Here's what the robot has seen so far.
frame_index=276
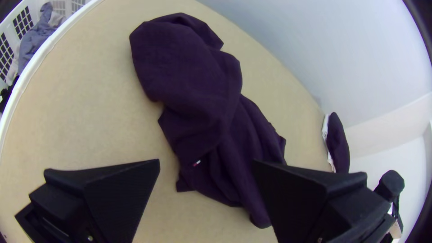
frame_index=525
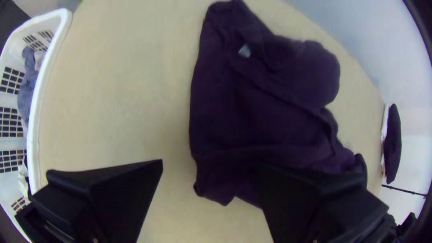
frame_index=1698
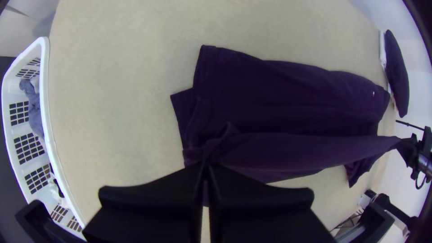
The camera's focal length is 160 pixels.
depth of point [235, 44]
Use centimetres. 19.2
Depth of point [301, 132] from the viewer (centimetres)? 20.2
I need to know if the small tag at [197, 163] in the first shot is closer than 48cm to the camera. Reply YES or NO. YES
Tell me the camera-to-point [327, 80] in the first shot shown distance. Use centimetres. 59.7
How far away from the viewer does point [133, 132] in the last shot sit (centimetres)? 20.3
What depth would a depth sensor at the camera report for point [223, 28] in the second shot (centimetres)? 15.6
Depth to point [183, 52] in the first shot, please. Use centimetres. 19.0
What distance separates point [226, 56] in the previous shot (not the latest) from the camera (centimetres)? 15.1
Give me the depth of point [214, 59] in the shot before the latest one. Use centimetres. 15.3
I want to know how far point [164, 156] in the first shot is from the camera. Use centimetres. 21.6
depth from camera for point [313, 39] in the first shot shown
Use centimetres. 45.1
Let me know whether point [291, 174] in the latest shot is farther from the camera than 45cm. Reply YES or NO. NO
